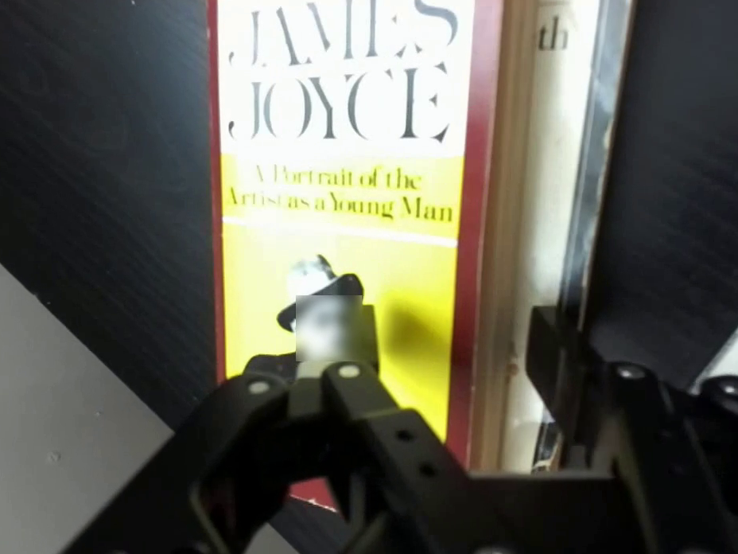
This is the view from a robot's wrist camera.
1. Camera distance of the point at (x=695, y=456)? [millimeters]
94
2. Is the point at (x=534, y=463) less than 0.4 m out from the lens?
yes
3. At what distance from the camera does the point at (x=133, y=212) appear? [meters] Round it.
0.26
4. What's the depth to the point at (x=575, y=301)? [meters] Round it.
0.17
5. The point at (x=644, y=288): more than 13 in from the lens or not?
no
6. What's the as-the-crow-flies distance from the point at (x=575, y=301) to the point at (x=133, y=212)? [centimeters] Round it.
19
